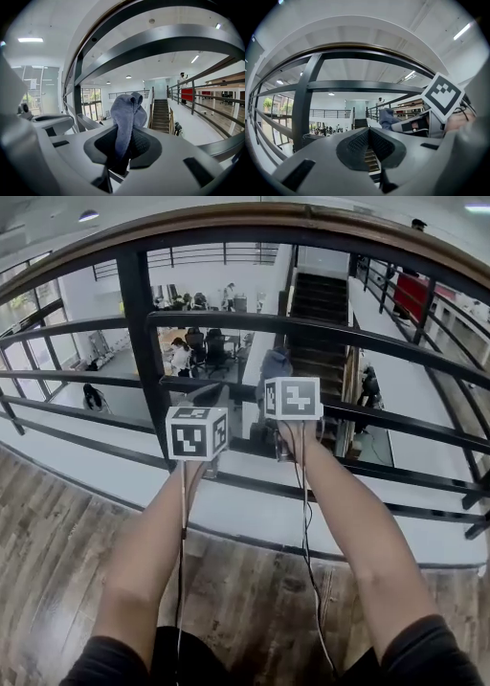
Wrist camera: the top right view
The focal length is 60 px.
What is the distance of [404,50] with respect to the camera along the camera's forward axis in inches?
84.53

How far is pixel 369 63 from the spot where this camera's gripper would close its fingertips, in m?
4.105

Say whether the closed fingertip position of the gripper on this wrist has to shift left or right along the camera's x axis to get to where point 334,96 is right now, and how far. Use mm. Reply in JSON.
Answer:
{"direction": "left", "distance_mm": 3965}

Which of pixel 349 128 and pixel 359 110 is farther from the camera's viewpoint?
pixel 359 110

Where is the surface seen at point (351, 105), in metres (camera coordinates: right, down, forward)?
(-2.415, 0.919, 7.792)

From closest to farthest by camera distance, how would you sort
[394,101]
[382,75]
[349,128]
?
[394,101], [349,128], [382,75]

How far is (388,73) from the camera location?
4.243m

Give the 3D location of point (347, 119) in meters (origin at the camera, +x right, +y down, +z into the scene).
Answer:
(-2.245, 2.155, 5.724)

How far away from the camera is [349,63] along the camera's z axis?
11.099ft

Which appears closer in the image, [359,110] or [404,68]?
[404,68]

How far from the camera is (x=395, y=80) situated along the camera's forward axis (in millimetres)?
5086

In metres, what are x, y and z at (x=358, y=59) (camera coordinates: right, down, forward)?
(-0.650, -2.393, 3.138)

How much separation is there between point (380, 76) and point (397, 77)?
1.586m

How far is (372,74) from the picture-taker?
4.653m

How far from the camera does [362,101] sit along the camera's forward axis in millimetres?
8350

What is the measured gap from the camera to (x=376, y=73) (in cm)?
443.9

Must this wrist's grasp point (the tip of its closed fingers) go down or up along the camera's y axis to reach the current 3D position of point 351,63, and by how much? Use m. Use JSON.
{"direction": "up", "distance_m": 2.391}

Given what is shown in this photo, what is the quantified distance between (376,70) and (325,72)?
13.391 feet

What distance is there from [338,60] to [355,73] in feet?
5.598

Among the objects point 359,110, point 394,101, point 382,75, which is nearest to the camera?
point 394,101

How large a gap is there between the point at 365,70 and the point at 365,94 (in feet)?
10.679

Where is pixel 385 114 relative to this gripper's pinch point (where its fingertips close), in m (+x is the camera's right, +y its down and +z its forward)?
(0.055, 0.007, 0.103)

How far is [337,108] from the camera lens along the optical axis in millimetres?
6039

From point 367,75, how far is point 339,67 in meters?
2.382

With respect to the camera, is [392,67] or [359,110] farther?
[359,110]

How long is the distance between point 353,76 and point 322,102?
4.763m

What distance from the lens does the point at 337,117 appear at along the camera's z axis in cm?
568.5
